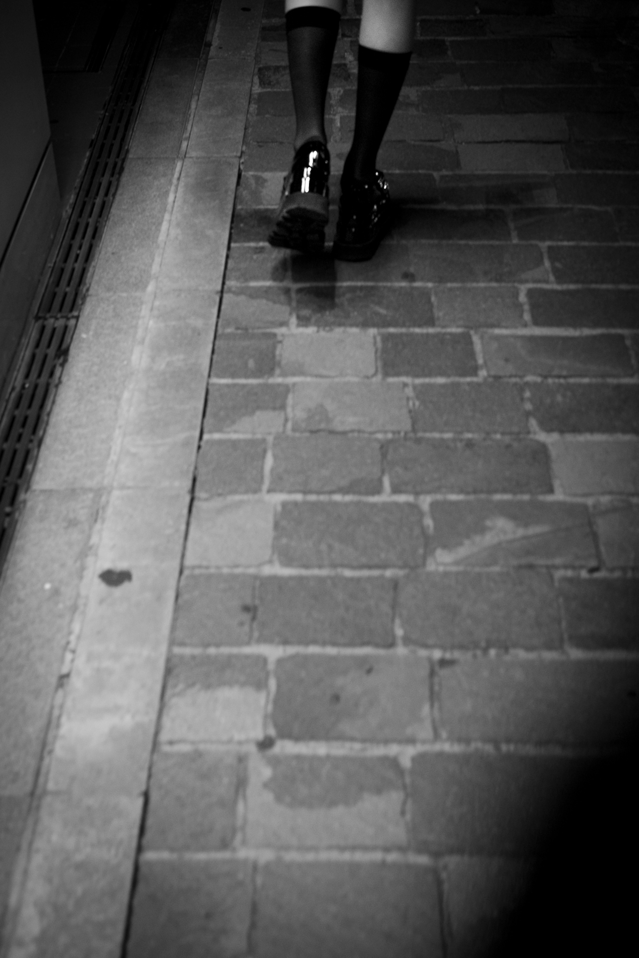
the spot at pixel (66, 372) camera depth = 2.28 m
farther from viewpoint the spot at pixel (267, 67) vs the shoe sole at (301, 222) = the spot at pixel (267, 67)
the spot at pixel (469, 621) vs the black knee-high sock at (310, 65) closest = the spot at pixel (469, 621)
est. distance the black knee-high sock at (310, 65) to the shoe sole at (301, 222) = 0.31 m
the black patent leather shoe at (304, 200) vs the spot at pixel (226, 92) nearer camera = the black patent leather shoe at (304, 200)
